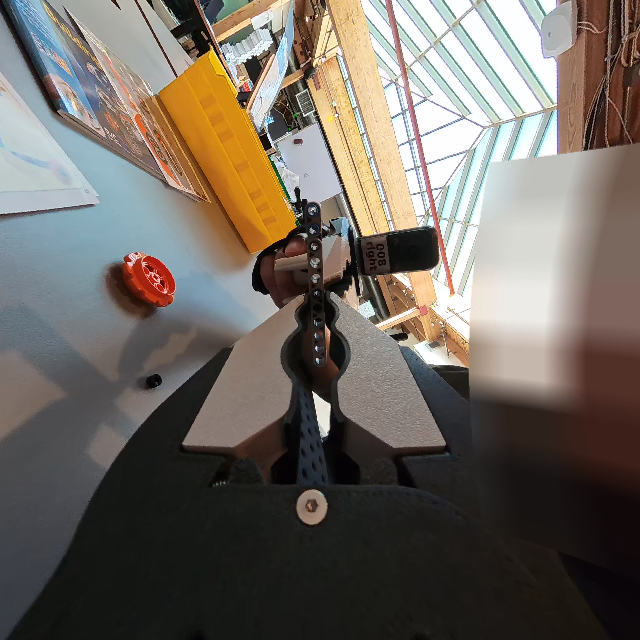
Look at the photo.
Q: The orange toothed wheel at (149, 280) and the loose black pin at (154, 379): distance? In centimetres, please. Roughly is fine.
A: Around 6 centimetres
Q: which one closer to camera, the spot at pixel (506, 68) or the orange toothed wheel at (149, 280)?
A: The orange toothed wheel at (149, 280)
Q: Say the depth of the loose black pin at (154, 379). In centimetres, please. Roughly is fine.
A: Around 16 centimetres
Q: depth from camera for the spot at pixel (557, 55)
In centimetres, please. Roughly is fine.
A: Around 183 centimetres
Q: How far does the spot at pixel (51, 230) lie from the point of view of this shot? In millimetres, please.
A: Around 139 millimetres
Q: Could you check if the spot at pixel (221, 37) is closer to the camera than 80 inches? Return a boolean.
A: False
